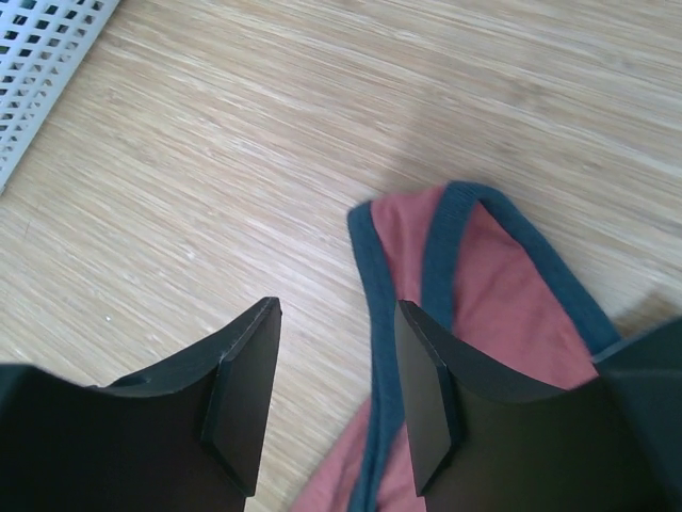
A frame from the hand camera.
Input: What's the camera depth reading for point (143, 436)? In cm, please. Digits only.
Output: 5.4
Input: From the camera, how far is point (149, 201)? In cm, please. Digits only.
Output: 28.2
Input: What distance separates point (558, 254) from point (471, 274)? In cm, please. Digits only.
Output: 4.1
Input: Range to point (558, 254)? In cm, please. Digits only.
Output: 19.7
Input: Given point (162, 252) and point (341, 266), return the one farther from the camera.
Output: point (162, 252)
